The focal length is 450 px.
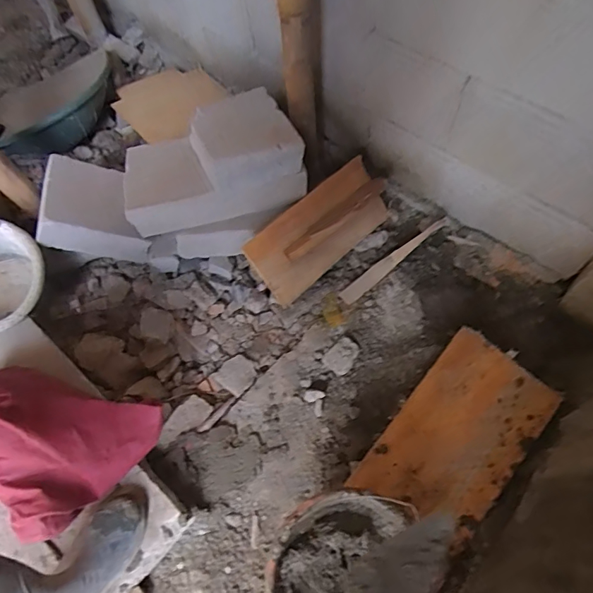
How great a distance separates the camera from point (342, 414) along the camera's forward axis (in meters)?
1.018

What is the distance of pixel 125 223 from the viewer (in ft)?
3.411

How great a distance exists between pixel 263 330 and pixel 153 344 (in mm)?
283

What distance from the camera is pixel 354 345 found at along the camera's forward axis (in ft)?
3.555

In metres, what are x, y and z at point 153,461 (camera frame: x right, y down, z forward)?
(-0.307, 0.354, 0.974)

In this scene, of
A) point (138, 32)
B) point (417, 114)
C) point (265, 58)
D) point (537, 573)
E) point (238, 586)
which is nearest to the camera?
point (537, 573)

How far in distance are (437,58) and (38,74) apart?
131.9cm

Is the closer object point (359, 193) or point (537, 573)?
point (537, 573)

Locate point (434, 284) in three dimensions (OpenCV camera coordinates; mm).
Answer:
(346, -29, 1136)

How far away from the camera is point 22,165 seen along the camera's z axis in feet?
4.315

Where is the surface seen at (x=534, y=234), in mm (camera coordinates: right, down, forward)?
(559, -145, 1063)

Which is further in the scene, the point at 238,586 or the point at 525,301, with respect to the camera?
the point at 525,301

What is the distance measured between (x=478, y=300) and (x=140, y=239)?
83.8 centimetres

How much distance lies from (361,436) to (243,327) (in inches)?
15.88

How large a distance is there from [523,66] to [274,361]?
2.527 ft

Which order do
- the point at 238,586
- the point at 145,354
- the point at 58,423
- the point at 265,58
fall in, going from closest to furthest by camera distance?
1. the point at 58,423
2. the point at 238,586
3. the point at 145,354
4. the point at 265,58

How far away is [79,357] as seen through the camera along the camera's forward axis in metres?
1.134

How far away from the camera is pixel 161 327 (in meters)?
1.172

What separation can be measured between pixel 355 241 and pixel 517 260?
40.5 centimetres

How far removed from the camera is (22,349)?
1.024 m

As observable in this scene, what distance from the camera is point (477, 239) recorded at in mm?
1158

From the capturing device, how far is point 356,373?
105.8 cm

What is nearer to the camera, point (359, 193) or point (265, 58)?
point (359, 193)
